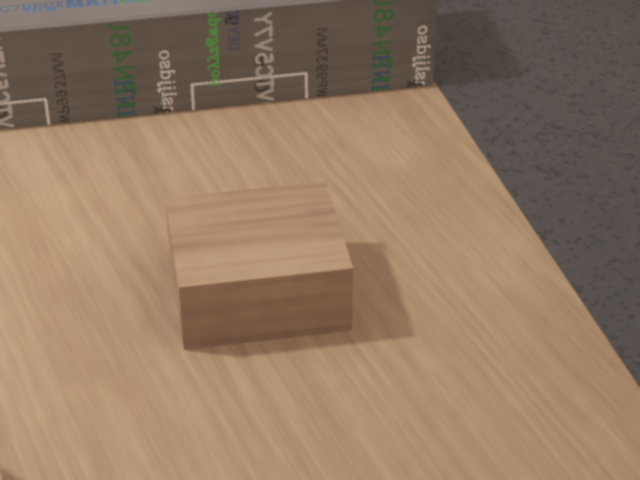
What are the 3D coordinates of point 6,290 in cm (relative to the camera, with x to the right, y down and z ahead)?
(-8.9, 1.4, 40.6)

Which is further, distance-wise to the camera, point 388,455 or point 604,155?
point 604,155

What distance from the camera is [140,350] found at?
386mm

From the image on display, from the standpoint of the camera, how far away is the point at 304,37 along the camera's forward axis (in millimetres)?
473

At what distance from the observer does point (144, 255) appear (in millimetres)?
419

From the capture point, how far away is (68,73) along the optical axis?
1.523 ft

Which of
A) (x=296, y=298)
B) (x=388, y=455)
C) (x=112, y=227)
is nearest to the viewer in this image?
(x=388, y=455)

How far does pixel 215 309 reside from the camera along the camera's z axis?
1.244 feet

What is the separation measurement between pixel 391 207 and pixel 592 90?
3.90 inches

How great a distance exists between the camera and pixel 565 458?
353mm

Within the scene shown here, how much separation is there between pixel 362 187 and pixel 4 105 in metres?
0.121

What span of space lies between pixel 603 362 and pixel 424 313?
0.167 feet

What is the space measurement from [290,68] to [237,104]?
0.022 metres

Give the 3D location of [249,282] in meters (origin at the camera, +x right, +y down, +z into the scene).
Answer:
(-0.019, 0.011, 0.376)

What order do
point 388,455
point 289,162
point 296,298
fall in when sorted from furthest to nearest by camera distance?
point 289,162 → point 296,298 → point 388,455

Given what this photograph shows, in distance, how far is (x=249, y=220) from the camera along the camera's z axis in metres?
0.396

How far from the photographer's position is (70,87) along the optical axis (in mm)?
467

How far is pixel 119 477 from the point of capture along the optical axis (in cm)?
34.9

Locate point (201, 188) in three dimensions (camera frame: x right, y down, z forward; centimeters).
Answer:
(-3.7, -1.6, 44.6)

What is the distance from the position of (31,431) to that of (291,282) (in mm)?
77

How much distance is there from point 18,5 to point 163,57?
5.0 centimetres

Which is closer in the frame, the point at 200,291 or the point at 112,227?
the point at 200,291
